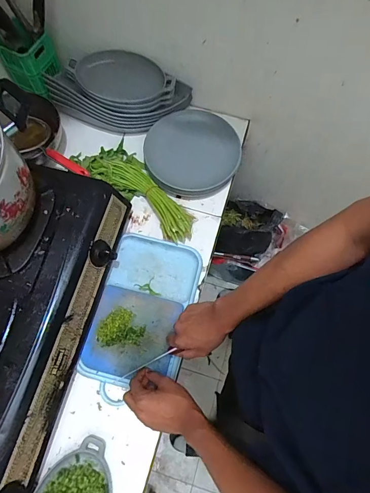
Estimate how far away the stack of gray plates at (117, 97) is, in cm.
79.5
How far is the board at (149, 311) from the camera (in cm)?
67.3
